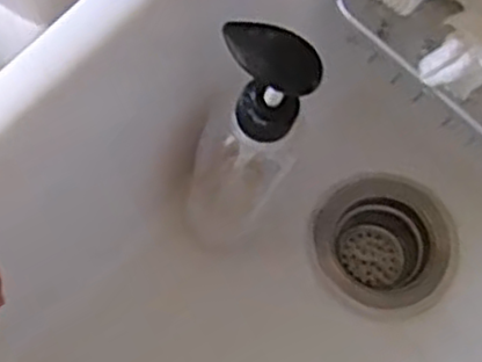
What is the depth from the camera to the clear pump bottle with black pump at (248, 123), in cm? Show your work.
Edge pixels: (275, 25), (227, 245)
Actual size parallel to the image plane: about 14.3 cm
Size in pixels = sqrt((275 - 227)^2 + (245 - 25)^2) = 225 px
Focal length: about 830 px
Distance from the camera = focal length * actual size / size in pixels = 830 * 14.3 / 225 = 52.8 cm
